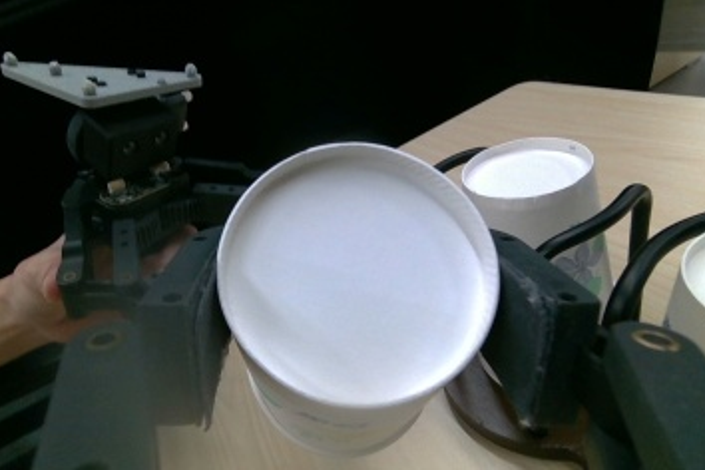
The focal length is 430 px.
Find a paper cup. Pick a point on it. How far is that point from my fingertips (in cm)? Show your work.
Where the fingertips would meet: pixel (343, 263), depth ≈ 11.2 cm
Paper cup: pixel (359, 261), depth ≈ 8.7 cm
Ahead = object depth - fingertip depth = 8.7 - 11.2 = -2.5 cm
Right of the fingertips ≈ 0.1 cm
Down from the fingertips ≈ -0.2 cm
Straight-line distance = √(ahead² + right² + down²) = √((-2.5)² + 0.1² + (-0.2)²) = 2.5 cm
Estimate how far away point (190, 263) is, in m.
0.084
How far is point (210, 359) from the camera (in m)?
0.079
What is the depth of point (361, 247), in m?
0.088
